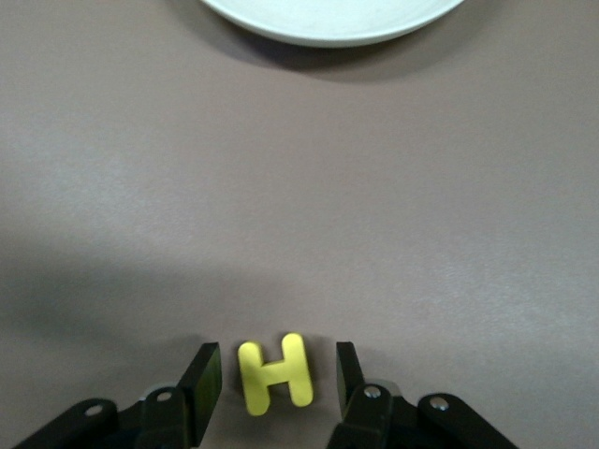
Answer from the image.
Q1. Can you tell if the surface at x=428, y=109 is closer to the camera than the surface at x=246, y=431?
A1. no

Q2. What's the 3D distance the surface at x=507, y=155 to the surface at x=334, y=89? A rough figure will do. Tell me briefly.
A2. Just about 10 centimetres.

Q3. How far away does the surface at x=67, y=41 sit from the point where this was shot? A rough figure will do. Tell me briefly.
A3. 20 centimetres, roughly.

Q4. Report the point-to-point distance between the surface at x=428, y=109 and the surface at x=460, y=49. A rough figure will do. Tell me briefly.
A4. 4 centimetres

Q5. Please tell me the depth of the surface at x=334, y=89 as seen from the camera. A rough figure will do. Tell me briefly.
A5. Roughly 20 centimetres.

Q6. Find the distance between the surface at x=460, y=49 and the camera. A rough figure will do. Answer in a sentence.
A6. It's roughly 20 centimetres from the lens.

